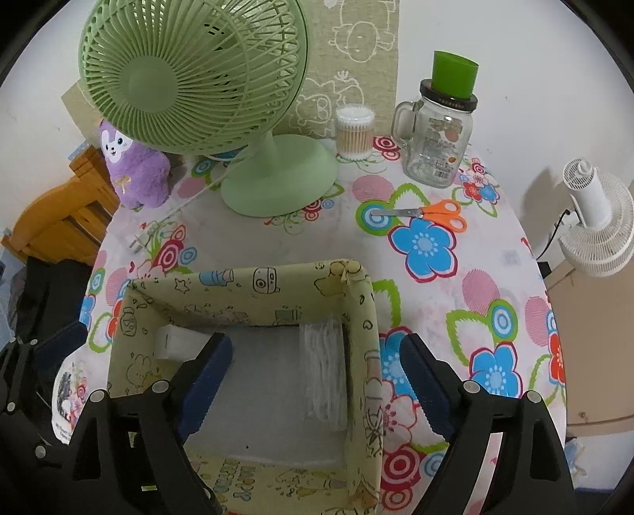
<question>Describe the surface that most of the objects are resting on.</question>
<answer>The objects are on a table covered with a white cloth with a colorful floral pattern.</answer>
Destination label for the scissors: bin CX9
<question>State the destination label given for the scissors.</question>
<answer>Bin CX9</answer>
<question>How much distance lies between the flowered cloth near column 431, row 285 and the surface at column 219, row 75, point to point, in inches?</question>
<answer>Close to 10.4 inches.</answer>
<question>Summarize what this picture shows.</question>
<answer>Black gripper arms reach toward a patterned open box on a table that also holds a green fan, a purple plush toy, scissors, a glass jar mug and a container of cotton swabs, with a small white fan to the right.</answer>
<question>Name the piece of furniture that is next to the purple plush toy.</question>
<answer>A wooden chair</answer>
